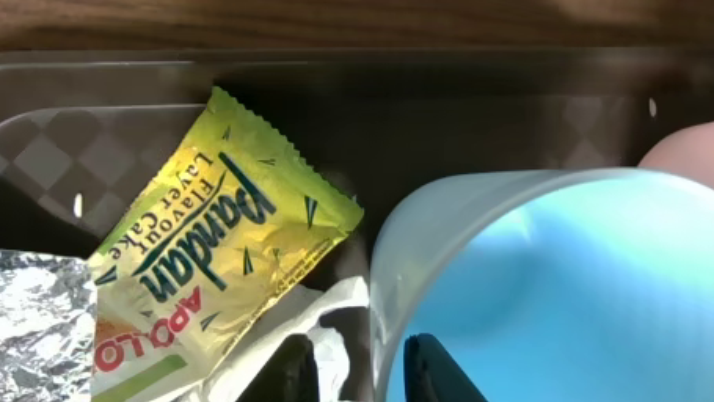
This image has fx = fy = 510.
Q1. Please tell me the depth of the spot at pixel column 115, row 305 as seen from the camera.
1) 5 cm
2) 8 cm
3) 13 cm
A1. 3) 13 cm

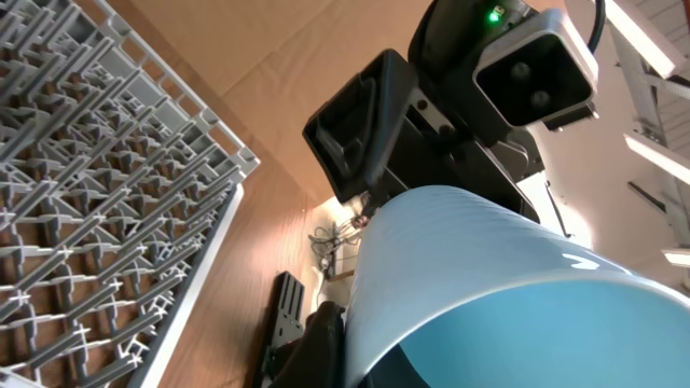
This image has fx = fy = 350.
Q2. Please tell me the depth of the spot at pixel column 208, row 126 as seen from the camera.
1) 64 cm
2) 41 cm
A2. 1) 64 cm

